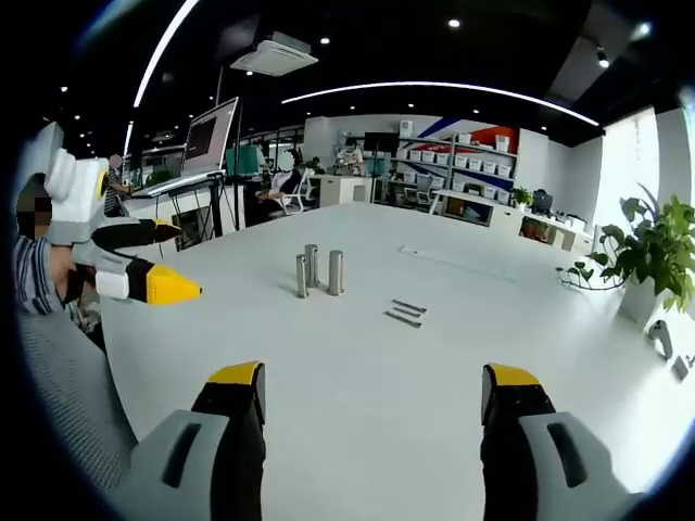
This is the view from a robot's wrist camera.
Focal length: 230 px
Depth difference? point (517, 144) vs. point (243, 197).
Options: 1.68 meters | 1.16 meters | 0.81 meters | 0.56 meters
1.68 meters
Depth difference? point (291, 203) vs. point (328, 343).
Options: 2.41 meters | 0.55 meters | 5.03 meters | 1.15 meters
2.41 meters
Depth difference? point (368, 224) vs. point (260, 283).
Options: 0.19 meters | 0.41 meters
0.41 meters
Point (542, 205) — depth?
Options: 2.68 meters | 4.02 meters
2.68 meters
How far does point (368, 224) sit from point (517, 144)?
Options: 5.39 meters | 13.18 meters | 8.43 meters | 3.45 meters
5.39 meters
